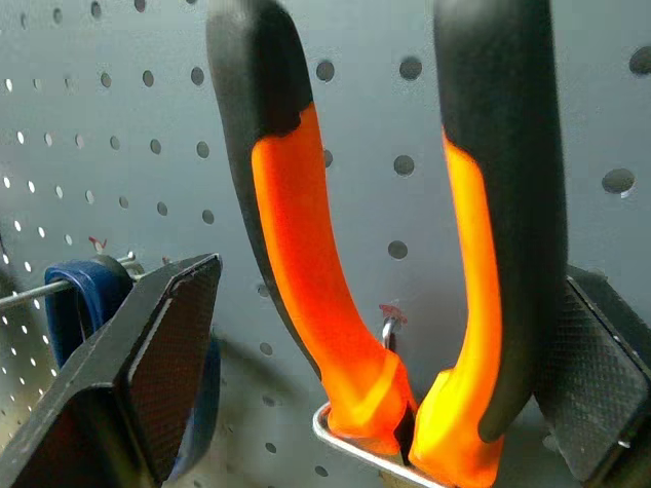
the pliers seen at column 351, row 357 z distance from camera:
0.081 meters
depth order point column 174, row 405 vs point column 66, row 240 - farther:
point column 66, row 240
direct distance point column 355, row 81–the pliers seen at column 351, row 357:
0.077 meters
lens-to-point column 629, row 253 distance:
0.102 meters
